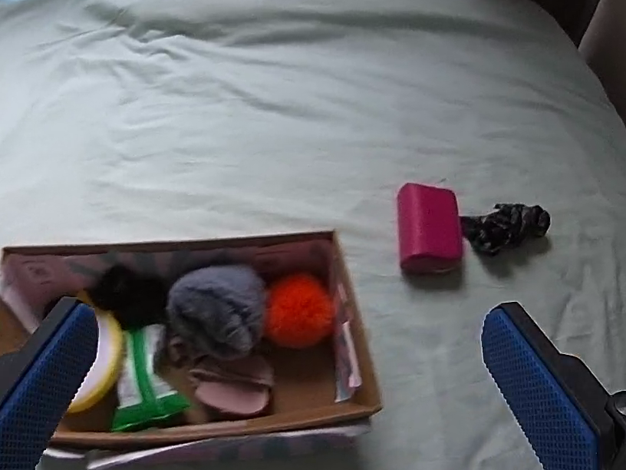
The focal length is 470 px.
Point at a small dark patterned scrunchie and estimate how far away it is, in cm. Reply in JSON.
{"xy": [511, 223], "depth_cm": 49.3}
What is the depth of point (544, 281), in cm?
49.3
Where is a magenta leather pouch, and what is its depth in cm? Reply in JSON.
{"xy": [429, 230], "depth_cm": 48.9}
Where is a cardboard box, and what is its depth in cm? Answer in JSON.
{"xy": [323, 385], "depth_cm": 41.5}
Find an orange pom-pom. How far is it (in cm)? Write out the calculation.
Location: (298, 306)
Opposite edges: (299, 273), (299, 348)
Apparent span = 348 − 273 = 75 px
True span ≈ 6.9 cm
Depth = focal length × true span ÷ apparent span = 470 × 6.9 ÷ 75 = 43.2 cm
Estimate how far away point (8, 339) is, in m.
0.344
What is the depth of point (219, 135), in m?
0.594
